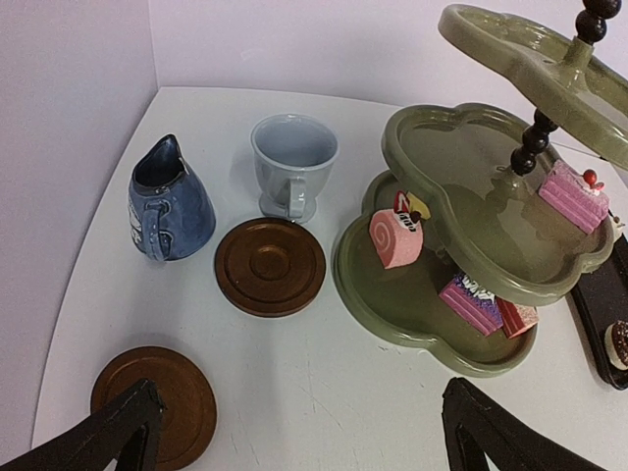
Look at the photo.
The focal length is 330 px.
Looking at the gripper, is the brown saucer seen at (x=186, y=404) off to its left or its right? left
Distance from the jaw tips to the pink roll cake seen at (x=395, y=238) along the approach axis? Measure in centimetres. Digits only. 22
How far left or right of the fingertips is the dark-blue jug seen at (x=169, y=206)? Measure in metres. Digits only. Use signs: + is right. -0.12
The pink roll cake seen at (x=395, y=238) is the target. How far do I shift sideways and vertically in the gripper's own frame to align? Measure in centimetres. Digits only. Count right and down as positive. [9, 6]
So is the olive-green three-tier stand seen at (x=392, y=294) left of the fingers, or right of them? right
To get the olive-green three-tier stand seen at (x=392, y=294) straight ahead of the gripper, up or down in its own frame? down
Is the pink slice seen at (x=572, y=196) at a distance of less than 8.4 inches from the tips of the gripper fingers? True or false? false
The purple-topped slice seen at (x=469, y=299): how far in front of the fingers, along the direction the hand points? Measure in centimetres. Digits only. 18
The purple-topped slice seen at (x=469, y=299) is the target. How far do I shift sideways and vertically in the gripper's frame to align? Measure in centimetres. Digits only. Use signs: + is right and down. [16, 11]
